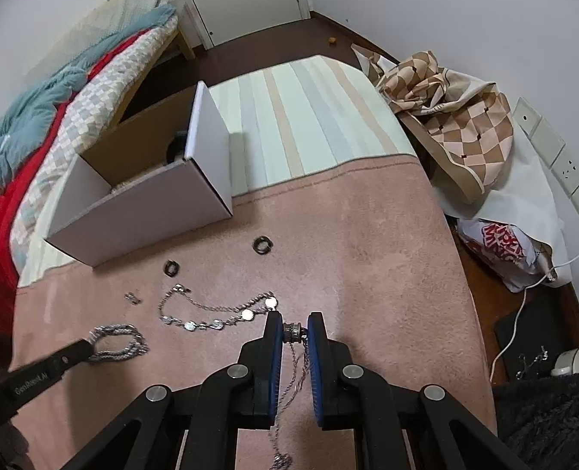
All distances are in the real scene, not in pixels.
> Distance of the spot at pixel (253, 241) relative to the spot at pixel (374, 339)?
4.2in.
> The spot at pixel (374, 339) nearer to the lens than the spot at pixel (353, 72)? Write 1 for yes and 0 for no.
1
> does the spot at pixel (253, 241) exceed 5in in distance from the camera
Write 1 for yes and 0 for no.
1
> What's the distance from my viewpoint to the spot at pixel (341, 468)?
4.2in.
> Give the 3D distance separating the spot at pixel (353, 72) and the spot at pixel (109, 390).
16.5in.
